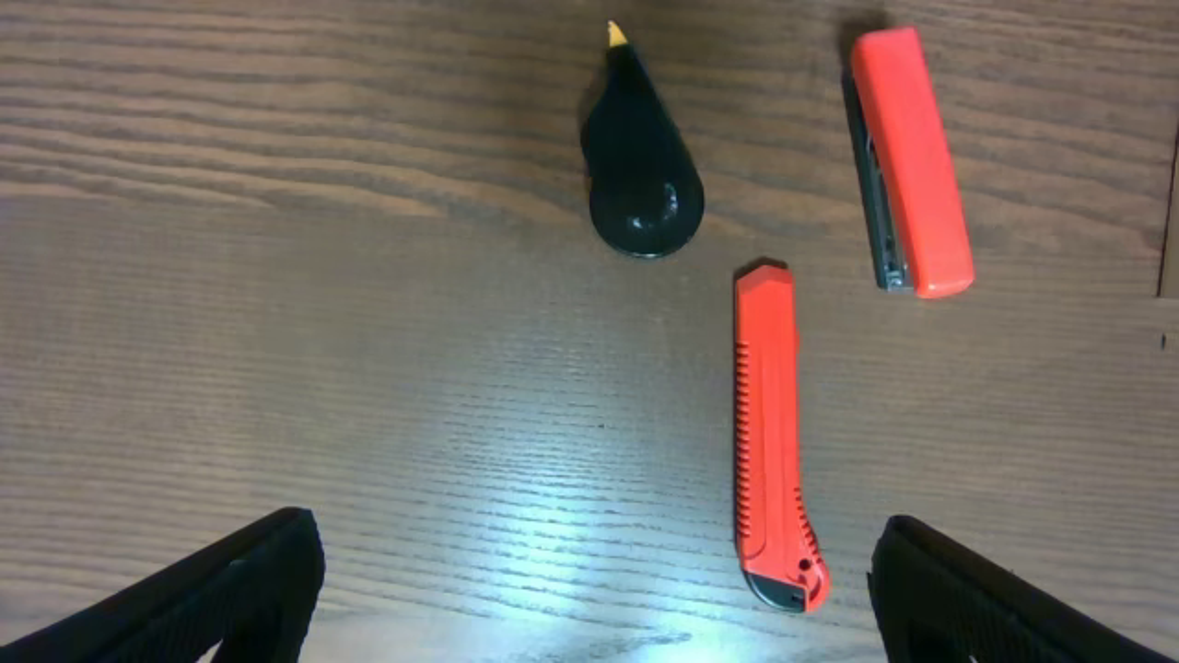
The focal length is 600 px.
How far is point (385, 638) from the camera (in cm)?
27.6
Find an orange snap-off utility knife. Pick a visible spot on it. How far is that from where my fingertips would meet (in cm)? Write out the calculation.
Where the fingertips would meet: pixel (587, 544), depth ≈ 9.5 cm
Orange snap-off utility knife: pixel (783, 564), depth ≈ 25.3 cm
Forward = object depth - fingertip depth = 25.3 - 9.5 = 15.8 cm
Right of the fingertips ≈ 8.2 cm
Down from the fingertips ≈ 6.5 cm
Total distance = sqrt(forward^2 + right^2 + down^2) = sqrt(15.8^2 + 8.2^2 + 6.5^2) = 19.0 cm
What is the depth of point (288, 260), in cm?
26.5
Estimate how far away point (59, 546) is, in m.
0.28
